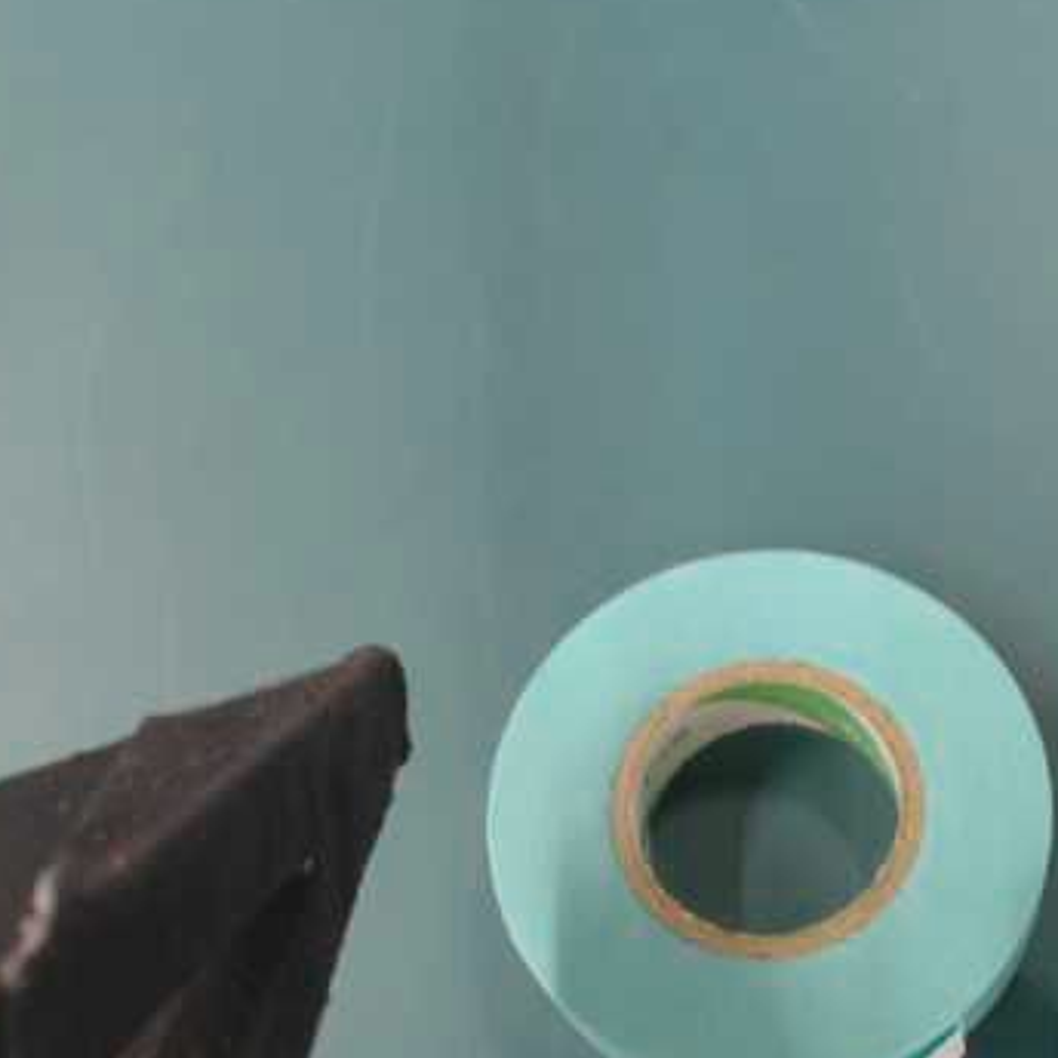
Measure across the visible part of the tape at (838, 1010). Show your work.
True size ≈ 5.2 cm
Opposite edges: (490, 791), (1044, 870)
Apparent size = √((1044 − 490)² + (870 − 791)²) = 560 px
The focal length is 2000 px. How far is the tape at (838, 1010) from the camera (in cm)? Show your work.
Distance from the camera = focal length × true size ÷ apparent size = 2000 × 5.2 ÷ 560 = 18.6 cm
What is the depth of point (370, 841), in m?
0.149
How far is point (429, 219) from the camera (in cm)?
23.4
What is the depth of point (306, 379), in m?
0.227
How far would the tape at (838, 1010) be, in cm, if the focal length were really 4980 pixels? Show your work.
Distance from the camera = focal length × true size ÷ apparent size = 4980 × 5.2 ÷ 560 = 46.2 cm
